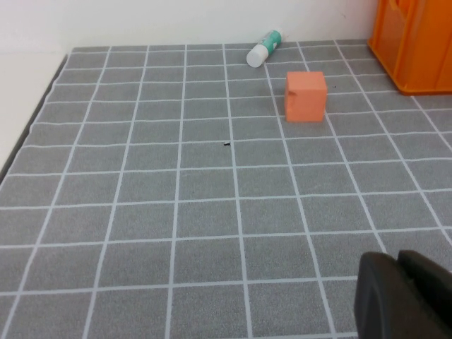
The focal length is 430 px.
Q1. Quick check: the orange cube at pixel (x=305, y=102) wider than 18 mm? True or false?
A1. True.

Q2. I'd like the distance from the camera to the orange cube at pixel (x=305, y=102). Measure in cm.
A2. 42 cm.

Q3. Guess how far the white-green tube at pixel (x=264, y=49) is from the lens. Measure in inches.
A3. 21 in.

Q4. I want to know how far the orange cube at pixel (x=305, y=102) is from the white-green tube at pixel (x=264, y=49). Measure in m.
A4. 0.15 m.

